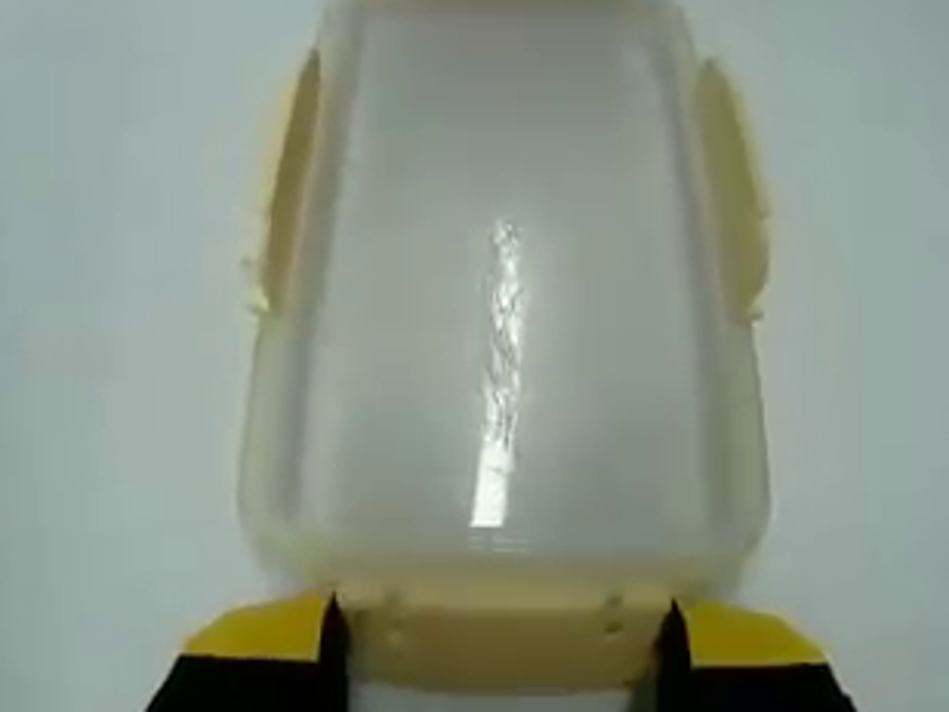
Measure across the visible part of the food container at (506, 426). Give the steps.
Real size ≈ 11.3 cm
Opposite edges: (263, 320), (753, 320)
Size in pixels = 753 - 263 = 490 px
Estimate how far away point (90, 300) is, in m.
0.149
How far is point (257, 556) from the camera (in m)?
0.124
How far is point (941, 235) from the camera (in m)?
0.159
